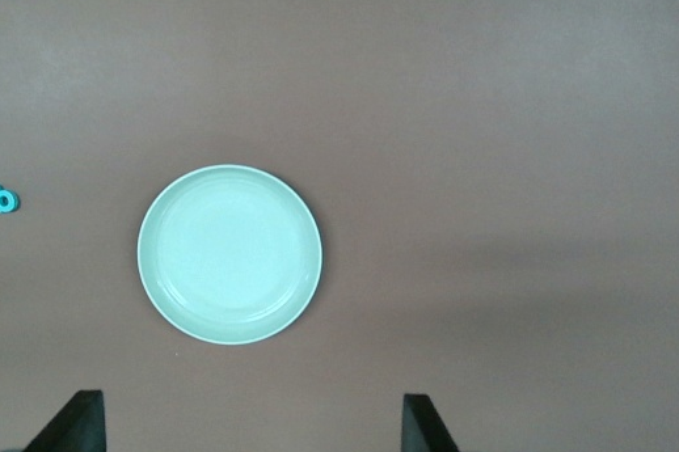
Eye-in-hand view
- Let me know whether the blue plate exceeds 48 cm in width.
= no
